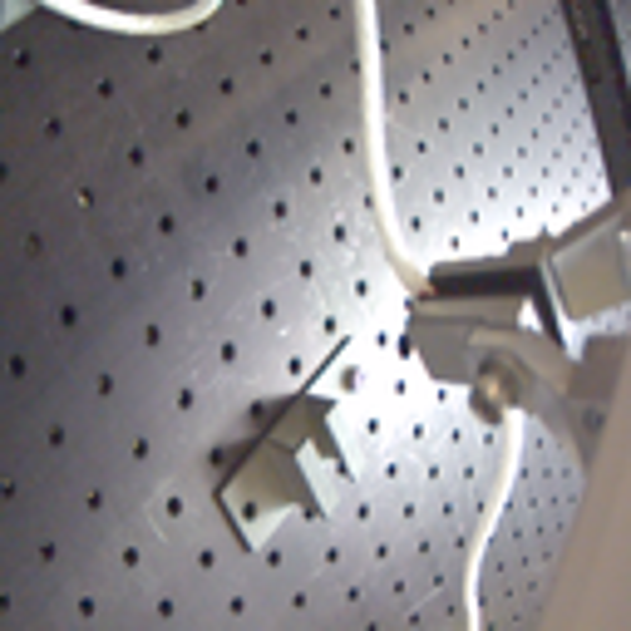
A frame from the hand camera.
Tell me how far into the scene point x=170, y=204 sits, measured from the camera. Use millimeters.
206 mm.
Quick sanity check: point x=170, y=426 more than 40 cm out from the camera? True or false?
False.
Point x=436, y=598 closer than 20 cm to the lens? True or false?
False.
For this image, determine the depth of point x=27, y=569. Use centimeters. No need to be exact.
17 cm.
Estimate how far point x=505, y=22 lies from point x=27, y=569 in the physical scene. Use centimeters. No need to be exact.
39 cm.
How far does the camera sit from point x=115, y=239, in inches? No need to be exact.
8 in.
